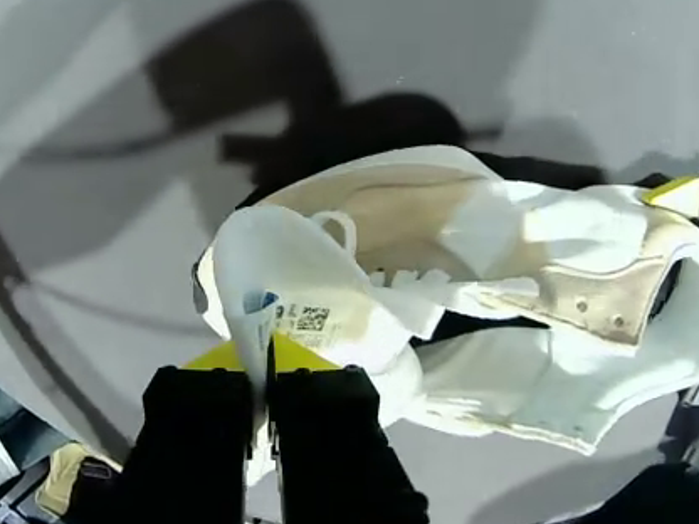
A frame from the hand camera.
- farther one between point (111, 343) and the tongue at (276, 266): Point (111, 343)
- point (496, 215) depth: 15.9 cm
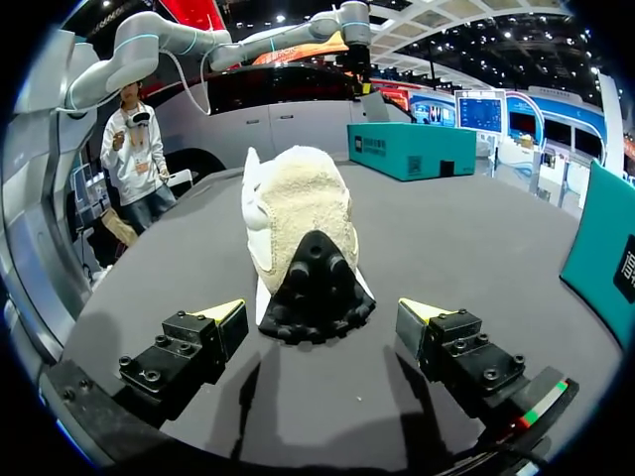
- farther one between the shoe at (303, 239) and point (372, 218): Point (372, 218)
- point (395, 241) depth: 24.3 cm
